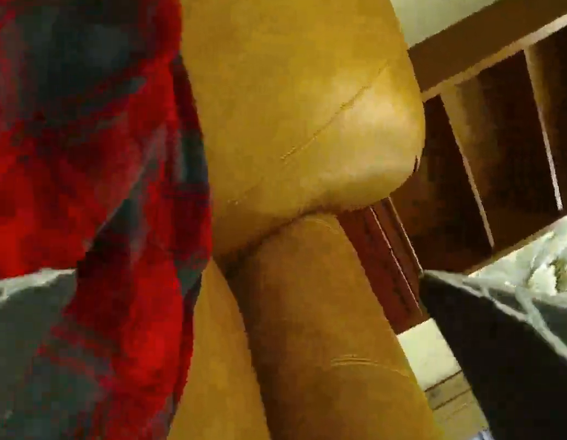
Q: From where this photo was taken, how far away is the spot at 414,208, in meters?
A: ~2.334 meters
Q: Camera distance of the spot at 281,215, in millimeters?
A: ~802 millimeters
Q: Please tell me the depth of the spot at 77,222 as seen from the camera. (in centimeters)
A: ~18.5 centimeters
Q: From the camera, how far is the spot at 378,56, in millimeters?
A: ~791 millimeters
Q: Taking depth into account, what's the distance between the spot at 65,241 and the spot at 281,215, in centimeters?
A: ~62.3 centimeters
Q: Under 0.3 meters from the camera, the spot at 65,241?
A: Yes
